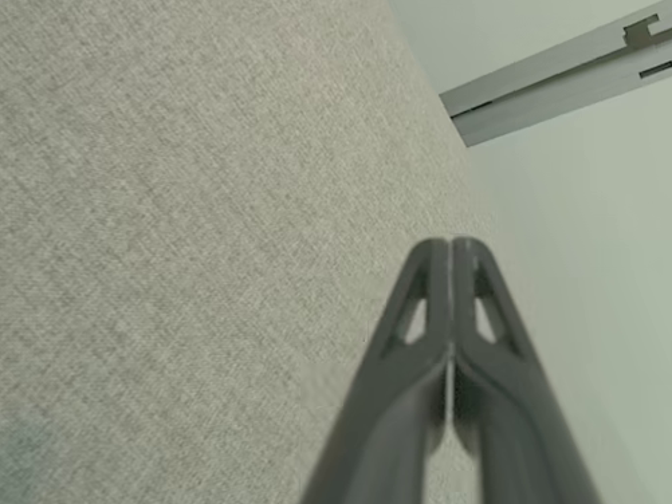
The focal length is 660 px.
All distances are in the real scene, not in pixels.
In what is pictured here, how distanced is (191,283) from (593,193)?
0.648 metres

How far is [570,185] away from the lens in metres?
0.742

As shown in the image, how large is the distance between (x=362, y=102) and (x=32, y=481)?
0.216 m

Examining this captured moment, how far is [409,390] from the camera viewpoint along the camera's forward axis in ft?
0.245

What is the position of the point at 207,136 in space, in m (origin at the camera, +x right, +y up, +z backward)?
(-0.040, 0.039, -0.220)

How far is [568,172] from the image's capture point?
2.403 ft

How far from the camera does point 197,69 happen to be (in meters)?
0.225

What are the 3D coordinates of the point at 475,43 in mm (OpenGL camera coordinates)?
(150, 223, -669)

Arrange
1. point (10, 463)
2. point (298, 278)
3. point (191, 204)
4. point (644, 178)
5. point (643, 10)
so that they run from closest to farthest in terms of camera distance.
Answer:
point (10, 463) → point (191, 204) → point (298, 278) → point (643, 10) → point (644, 178)

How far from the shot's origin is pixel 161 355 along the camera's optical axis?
7.31 inches

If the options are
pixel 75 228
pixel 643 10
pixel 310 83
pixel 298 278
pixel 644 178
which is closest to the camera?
pixel 75 228

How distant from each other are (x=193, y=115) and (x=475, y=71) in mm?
534

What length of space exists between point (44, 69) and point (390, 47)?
0.757 ft

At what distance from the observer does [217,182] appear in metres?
0.218

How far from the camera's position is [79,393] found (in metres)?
0.166

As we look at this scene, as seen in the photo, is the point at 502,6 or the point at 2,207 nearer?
the point at 2,207

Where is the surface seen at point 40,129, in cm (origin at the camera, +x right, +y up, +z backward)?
(-7.3, 3.1, -17.4)

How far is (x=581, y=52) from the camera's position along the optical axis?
64.4 cm

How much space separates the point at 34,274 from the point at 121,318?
0.080 ft

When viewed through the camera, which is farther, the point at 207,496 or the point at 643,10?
the point at 643,10

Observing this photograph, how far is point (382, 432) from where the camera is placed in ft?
0.231

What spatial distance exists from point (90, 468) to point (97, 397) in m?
0.016

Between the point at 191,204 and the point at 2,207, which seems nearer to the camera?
the point at 2,207
